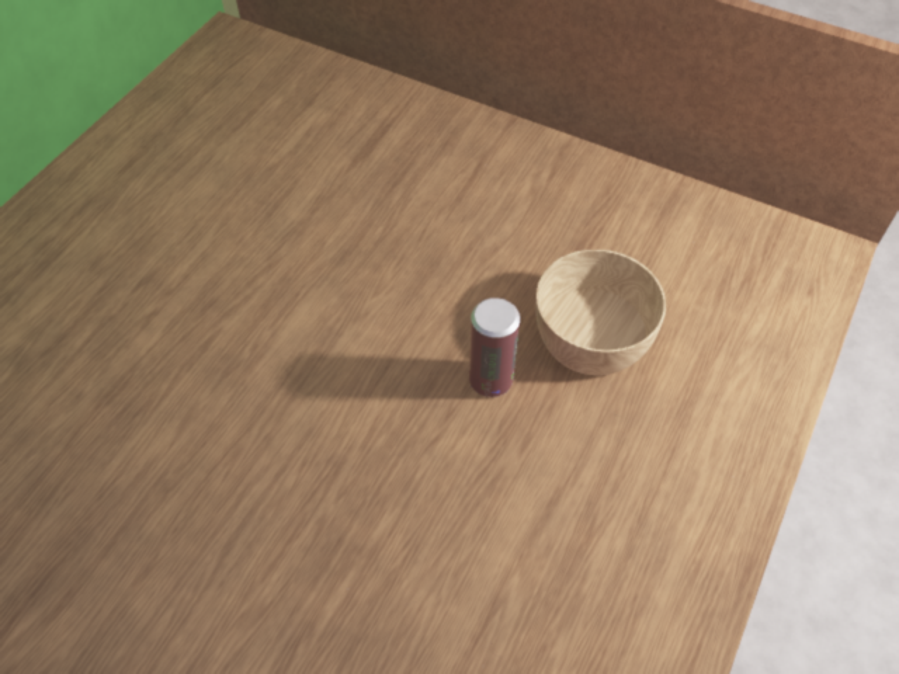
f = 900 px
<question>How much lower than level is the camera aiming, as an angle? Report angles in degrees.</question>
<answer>55</answer>
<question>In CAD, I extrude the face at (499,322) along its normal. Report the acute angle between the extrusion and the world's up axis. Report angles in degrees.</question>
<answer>0</answer>
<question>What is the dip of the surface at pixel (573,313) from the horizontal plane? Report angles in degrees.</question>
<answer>0</answer>
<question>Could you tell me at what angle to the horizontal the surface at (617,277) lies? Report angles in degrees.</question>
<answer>80</answer>
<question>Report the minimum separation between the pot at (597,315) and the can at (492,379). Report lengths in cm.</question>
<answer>5</answer>
